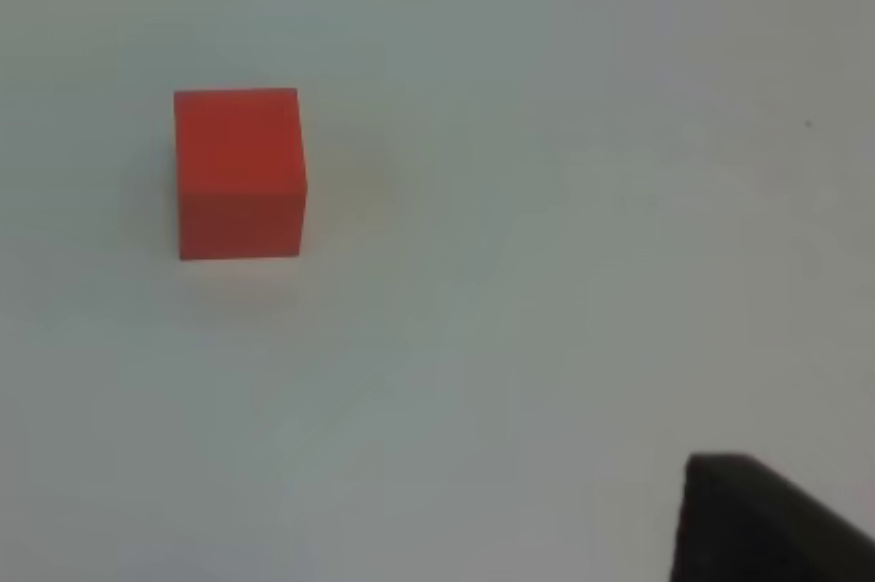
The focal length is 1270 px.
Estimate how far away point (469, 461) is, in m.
0.372
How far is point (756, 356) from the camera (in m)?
0.395
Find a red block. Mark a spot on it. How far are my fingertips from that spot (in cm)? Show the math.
Where the fingertips would meet: at (297, 497), depth ≈ 12.4 cm
Red block: at (239, 137), depth ≈ 38.7 cm
Ahead = object depth - fingertip depth = 38.7 - 12.4 = 26.3 cm
Right of the fingertips ≈ -1.0 cm
Down from the fingertips ≈ -4.6 cm
Straight-line distance = sqrt(ahead^2 + right^2 + down^2) = sqrt(26.3^2 + (-1.0)^2 + (-4.6)^2) = 26.7 cm
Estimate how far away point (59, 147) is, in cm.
43.7
